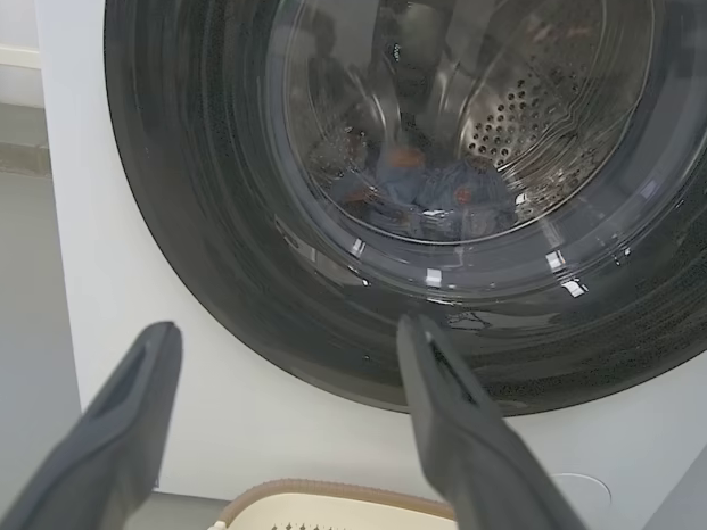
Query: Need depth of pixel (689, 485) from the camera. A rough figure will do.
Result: 28 in
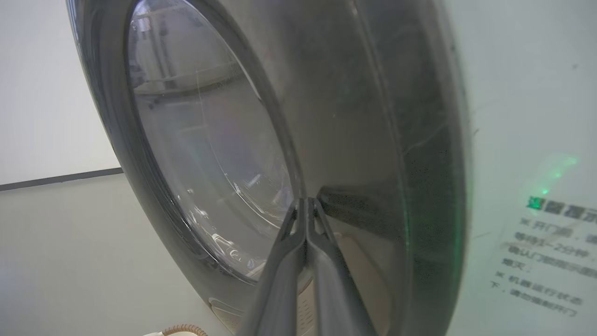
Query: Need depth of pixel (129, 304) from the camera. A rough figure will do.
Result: 22 in
